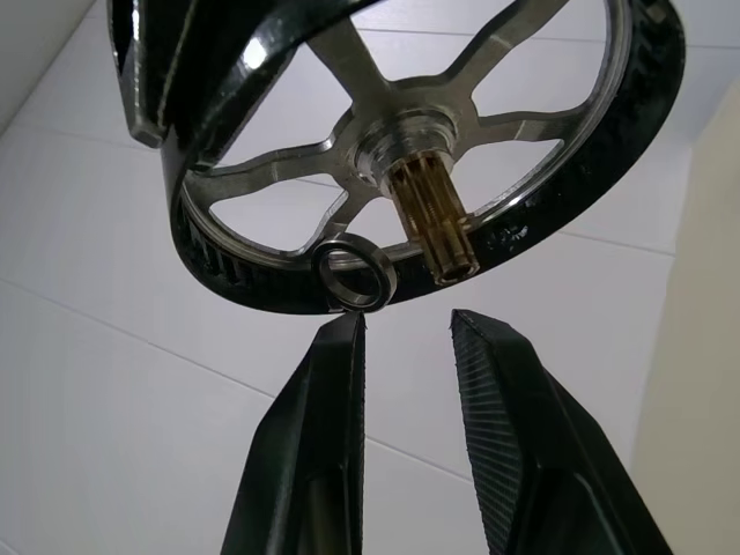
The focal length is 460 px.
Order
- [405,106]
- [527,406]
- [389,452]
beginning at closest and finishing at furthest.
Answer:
[527,406]
[405,106]
[389,452]

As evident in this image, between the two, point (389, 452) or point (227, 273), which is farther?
point (389, 452)

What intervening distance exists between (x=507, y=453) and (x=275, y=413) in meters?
0.04

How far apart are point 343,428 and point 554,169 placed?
77mm

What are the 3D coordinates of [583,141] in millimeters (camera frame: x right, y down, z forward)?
(46, -30, 97)

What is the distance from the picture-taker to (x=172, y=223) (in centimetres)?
8.4

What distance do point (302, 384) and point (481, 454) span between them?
0.03 meters

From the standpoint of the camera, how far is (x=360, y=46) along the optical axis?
82mm

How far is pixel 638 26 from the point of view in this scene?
90mm

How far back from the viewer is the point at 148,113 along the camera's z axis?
0.199 ft

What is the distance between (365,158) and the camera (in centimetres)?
9.4

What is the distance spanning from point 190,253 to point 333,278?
0.115 feet

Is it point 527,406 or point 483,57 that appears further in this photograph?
point 483,57

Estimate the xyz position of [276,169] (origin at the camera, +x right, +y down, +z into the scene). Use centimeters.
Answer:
(-2.3, -2.7, 11.2)

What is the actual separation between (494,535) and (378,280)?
0.06 m

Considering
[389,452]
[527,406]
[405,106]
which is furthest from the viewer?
[389,452]

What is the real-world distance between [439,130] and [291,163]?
3.8 centimetres

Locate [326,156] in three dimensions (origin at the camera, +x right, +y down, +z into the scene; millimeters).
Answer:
(-10, -29, 107)

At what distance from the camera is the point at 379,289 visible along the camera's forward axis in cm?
11.9

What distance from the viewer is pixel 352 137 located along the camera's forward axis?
0.306 feet

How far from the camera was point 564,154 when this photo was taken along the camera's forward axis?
0.332ft

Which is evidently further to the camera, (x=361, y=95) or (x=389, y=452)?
(x=389, y=452)

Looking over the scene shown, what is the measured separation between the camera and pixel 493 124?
4.31 inches
